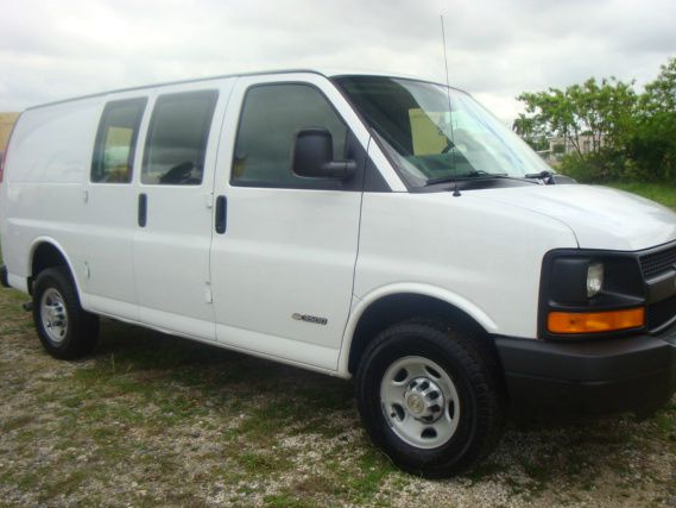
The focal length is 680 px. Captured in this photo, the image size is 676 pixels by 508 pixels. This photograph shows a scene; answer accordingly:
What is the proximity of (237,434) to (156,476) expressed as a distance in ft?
1.98

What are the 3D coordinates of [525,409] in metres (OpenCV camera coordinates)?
(0.87, 0.72, 3.13)

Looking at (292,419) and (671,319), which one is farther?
(292,419)

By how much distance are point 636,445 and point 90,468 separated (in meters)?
3.05

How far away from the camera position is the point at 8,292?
857 cm

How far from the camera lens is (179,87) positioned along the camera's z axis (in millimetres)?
4683

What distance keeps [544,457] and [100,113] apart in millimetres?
3998

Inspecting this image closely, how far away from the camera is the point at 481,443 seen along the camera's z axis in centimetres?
324

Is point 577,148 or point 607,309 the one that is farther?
point 577,148

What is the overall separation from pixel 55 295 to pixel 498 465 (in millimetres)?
3923

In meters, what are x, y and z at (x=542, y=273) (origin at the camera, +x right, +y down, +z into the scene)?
(0.89, 0.08, 2.96)

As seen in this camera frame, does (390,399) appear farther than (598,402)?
Yes

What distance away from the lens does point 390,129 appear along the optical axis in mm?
3679

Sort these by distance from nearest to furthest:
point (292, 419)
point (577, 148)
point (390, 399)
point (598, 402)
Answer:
point (598, 402), point (390, 399), point (292, 419), point (577, 148)

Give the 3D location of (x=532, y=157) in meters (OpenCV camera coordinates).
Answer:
(1.27, -0.63, 4.45)

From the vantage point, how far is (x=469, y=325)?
131 inches

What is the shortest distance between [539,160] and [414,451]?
85.2 inches

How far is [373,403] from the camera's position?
3.58m

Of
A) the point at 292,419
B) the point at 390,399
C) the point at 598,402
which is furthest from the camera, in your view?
the point at 292,419

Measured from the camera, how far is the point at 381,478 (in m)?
3.51

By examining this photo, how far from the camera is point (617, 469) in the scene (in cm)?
354

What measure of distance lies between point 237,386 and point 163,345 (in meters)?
1.40

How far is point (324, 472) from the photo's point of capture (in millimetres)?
3611
